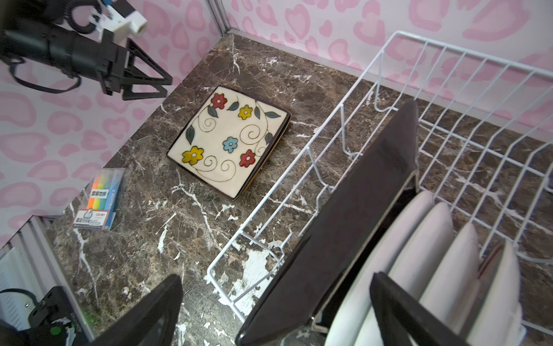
Sorting detections by x ascending, would the dish rack near (500, 224) come after or before an object sitting exactly at the image centre?
After
Looking at a transparency of this image from its reverse side, is the dish rack near (500, 224) to the left or right?
Left
